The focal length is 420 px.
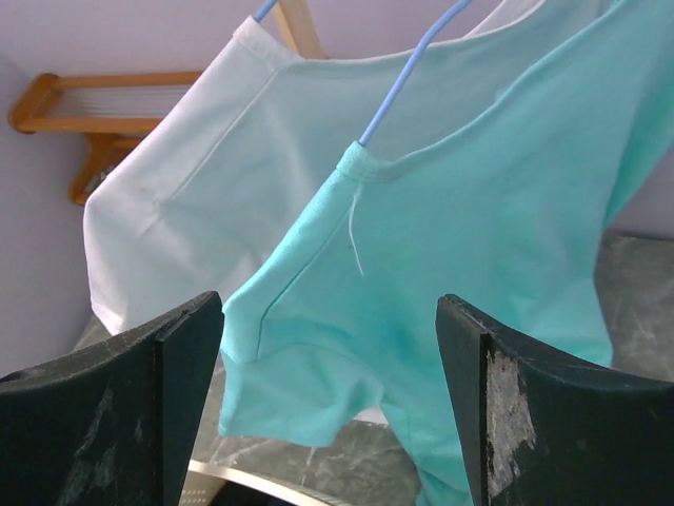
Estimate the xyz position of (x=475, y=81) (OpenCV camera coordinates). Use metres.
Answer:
(0.099, -0.128, 0.313)

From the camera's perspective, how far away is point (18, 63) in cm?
63.2

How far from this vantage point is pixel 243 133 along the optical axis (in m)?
0.268

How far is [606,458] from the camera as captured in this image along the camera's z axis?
0.058 m

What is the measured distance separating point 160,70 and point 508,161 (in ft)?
1.624

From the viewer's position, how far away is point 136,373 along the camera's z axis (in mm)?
81

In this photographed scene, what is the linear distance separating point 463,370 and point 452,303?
23 millimetres

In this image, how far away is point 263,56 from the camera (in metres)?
0.234

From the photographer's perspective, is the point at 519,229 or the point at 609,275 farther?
the point at 609,275

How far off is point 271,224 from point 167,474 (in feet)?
0.894

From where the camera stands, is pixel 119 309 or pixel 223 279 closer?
pixel 119 309

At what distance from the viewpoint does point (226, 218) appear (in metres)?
0.330

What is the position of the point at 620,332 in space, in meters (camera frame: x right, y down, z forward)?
(0.361, 0.108, 0.537)

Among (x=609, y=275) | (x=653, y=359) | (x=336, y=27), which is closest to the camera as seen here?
(x=336, y=27)

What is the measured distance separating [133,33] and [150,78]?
0.224 ft

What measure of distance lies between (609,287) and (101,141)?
0.849 m

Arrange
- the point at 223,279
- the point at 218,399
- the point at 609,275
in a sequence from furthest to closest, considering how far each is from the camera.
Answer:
the point at 218,399 > the point at 609,275 > the point at 223,279

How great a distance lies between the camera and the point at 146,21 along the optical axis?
1.617ft

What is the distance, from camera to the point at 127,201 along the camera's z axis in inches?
10.77

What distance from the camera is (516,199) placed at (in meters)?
0.317

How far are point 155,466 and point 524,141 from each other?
0.280 meters

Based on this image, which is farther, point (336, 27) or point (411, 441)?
point (411, 441)

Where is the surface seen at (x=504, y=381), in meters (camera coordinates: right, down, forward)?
(0.034, 0.028, 0.087)
